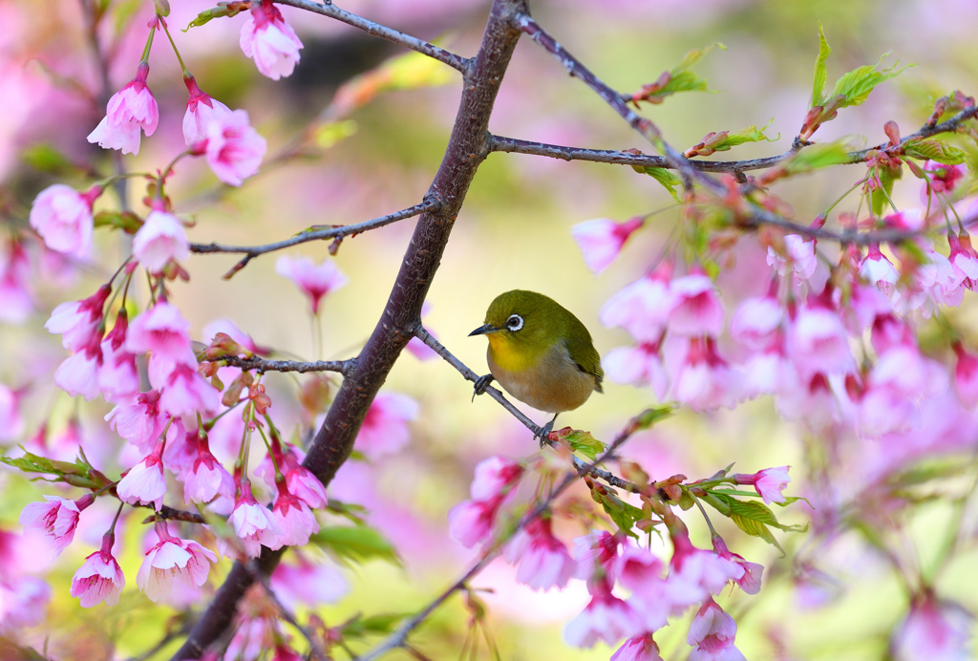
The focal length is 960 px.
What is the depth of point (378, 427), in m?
0.557
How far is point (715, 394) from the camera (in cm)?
38.0
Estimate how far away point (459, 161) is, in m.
0.426
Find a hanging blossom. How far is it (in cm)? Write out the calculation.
Pixel: (128, 116)
Endpoints: (110, 149), (149, 65)
Size in the image = sqrt((149 - 110)^2 + (149 - 65)^2) = 93 px
Real size: about 4.0 cm
Distance = focal length * real size / size in the image = 960 * 4.0 / 93 = 41.3 cm
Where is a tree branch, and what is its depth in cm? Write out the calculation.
Pixel: (315, 235)
Endpoints: (192, 250), (440, 203)
Size in the image = sqrt((440 - 192)^2 + (250 - 203)^2) = 252 px
Real size: about 10.7 cm
Distance = focal length * real size / size in the image = 960 * 10.7 / 252 = 40.8 cm
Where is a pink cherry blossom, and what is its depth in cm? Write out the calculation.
Pixel: (117, 364)
Endpoints: (118, 402), (119, 310)
Size in the image = sqrt((119 - 118)^2 + (402 - 310)^2) = 92 px
Real size: about 4.1 cm
Distance = focal length * real size / size in the image = 960 * 4.1 / 92 = 42.8 cm
